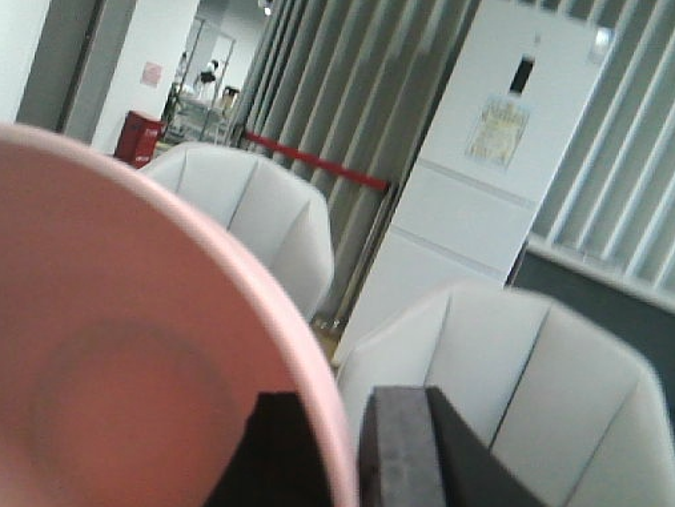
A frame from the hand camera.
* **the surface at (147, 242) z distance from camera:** 135 mm
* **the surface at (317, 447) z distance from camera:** 97 mm
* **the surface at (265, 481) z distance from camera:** 91 mm
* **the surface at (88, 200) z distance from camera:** 128 mm
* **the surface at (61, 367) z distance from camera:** 157 mm
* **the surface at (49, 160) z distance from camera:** 118 mm
